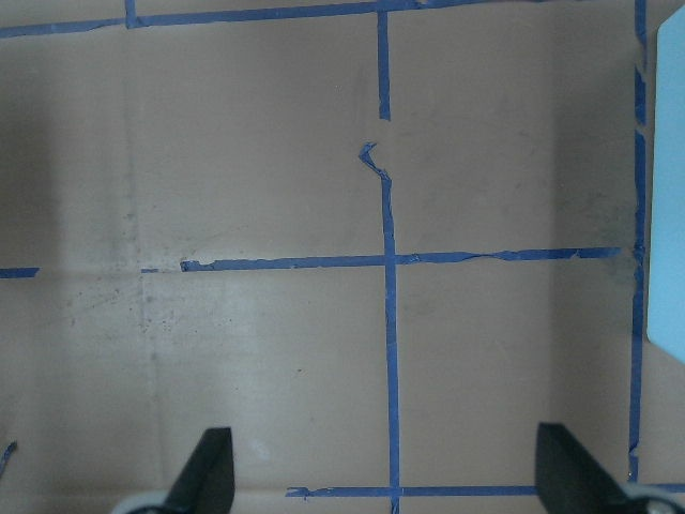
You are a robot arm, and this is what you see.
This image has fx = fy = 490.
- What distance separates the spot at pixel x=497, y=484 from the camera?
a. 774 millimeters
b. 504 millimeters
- b. 504 millimeters
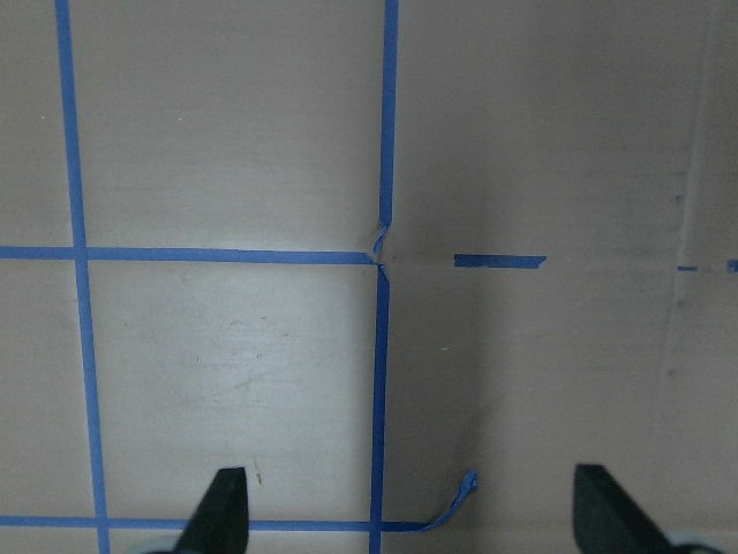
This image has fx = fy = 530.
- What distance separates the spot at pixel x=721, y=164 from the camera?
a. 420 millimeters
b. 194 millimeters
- a. 420 millimeters
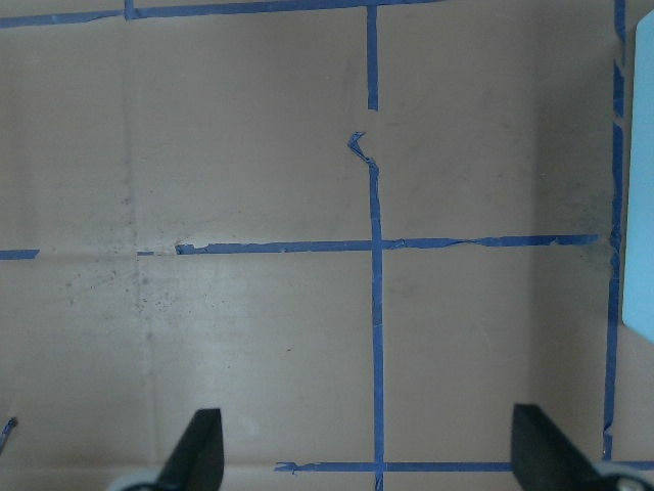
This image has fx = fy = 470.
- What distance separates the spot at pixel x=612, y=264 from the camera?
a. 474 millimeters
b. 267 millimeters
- a. 474 millimeters
